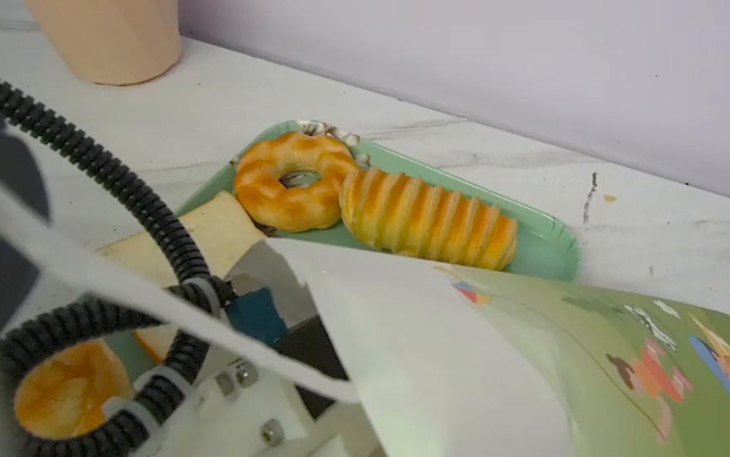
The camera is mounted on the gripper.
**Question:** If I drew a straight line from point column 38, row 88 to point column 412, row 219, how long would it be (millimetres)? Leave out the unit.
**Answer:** 408

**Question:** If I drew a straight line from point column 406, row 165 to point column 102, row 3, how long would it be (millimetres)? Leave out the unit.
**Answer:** 292

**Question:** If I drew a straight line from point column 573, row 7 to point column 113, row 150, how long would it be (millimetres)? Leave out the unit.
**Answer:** 433

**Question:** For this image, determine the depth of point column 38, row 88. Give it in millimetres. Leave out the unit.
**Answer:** 609

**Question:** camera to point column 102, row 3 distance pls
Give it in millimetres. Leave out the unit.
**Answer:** 537

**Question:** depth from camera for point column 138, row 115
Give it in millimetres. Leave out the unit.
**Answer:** 581

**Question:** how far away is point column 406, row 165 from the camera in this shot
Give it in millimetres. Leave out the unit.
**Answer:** 517

